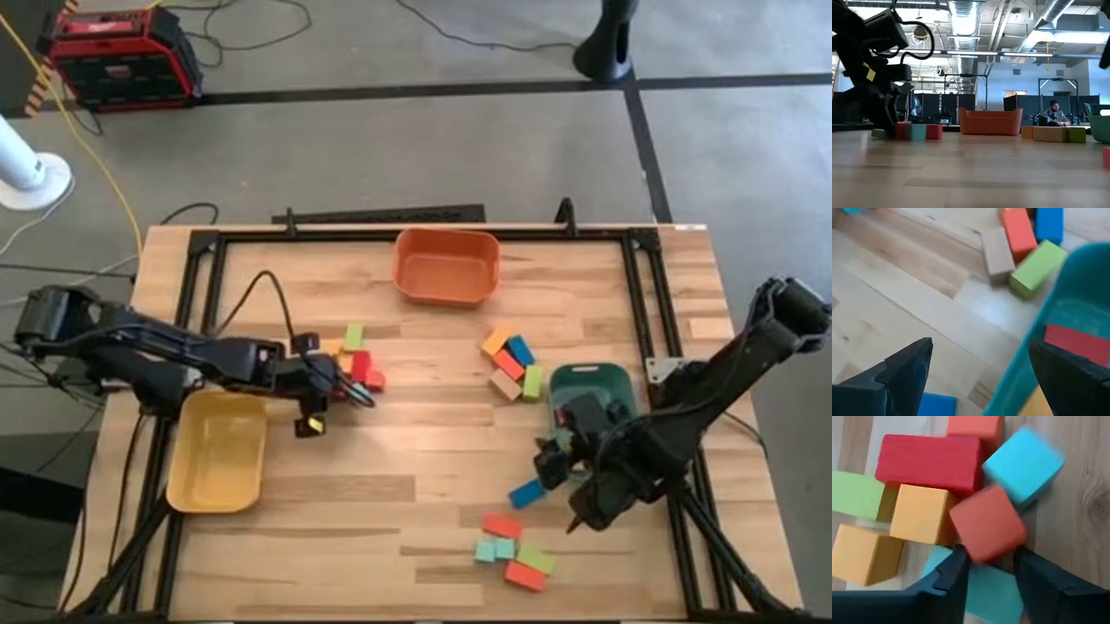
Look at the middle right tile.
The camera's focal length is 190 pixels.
The red block at pixel <1077, 344> - right of the hand or not?

yes

remaining end effector advance to the red block at pixel <1077, 344>?

The approach-axis offset between the TCP and the red block at pixel <1077, 344> is 2.6 in.

